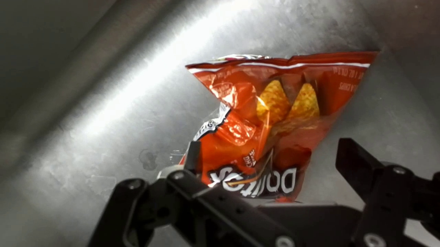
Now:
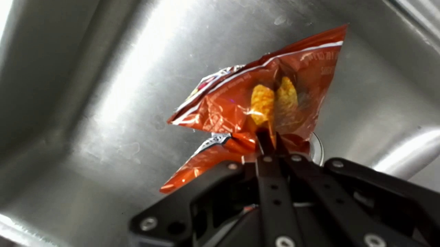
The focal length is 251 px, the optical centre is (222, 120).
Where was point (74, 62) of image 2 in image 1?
[65, 60]
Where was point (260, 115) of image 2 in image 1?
moved
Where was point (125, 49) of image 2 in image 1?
[136, 62]
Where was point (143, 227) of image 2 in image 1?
on the gripper
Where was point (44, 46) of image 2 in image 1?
[18, 30]
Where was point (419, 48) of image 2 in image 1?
out of view
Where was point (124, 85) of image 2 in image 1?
[120, 105]
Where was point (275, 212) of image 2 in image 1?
on the gripper
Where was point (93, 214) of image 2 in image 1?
out of view
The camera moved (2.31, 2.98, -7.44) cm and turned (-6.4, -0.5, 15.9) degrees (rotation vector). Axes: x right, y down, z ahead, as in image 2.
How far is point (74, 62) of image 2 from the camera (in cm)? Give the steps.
Match in image 1: (65, 60)
Lens distortion: small
With the camera's turn undone = (65, 60) rotated by (6.4, 0.5, -15.9) degrees = (50, 77)
Disparity in x = 50 - 74 = -24 px
Pixels from centre = 50 - 222 = -172 px
Depth = (focal length * move right - pixels from centre * move ahead) / disparity = (251 * 2.31 - (-172) * (-7.44)) / (-24) = (579.81 - 1279.68) / (-24) = -699.87 / (-24) = 29.2 cm
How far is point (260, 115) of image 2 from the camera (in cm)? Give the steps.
Match in image 1: it moved, so can't triangulate
Estimated depth ≈ 14.9 cm
